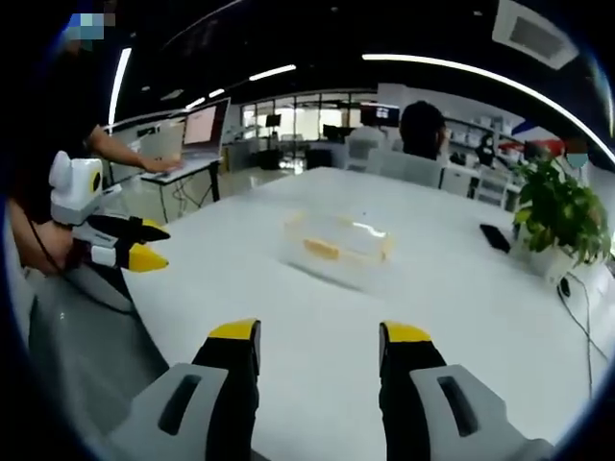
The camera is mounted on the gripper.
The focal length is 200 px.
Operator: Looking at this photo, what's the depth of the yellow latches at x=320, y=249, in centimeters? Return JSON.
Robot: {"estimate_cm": 30.7}
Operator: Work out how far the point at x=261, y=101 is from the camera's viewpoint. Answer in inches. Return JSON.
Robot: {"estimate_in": 205.2}
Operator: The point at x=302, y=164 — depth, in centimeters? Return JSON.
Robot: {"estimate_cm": 484.6}
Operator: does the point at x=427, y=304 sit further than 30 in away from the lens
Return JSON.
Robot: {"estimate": false}
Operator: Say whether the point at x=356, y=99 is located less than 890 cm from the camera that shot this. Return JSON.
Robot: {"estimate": true}
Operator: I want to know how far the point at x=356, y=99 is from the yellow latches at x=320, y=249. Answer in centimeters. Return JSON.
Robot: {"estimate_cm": 582.5}
